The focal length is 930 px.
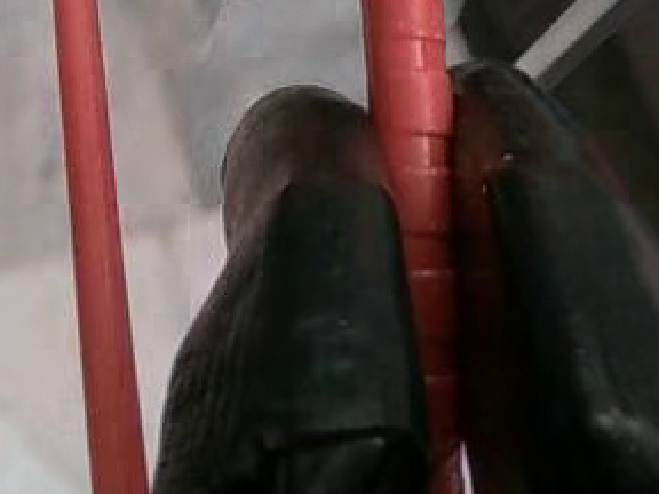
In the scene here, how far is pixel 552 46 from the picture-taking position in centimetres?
57.5

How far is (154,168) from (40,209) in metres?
0.122

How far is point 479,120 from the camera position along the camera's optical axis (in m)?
0.082

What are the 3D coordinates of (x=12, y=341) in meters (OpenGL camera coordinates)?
(-0.258, -0.077, -0.739)

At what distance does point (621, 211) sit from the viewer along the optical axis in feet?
0.228

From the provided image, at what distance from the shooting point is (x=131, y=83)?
2.972 ft

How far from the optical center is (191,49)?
96.1 centimetres

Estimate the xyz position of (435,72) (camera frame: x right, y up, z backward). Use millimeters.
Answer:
(10, 16, -84)

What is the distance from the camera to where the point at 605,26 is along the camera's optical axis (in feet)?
1.812

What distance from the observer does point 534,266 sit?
0.216ft

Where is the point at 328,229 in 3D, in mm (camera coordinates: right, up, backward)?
(0, 1, -66)

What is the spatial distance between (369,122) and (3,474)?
0.684m

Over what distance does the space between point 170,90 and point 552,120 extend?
87.6cm

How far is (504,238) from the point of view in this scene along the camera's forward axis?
0.069 m

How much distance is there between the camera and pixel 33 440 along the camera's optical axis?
2.342 ft

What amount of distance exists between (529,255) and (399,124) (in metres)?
0.020
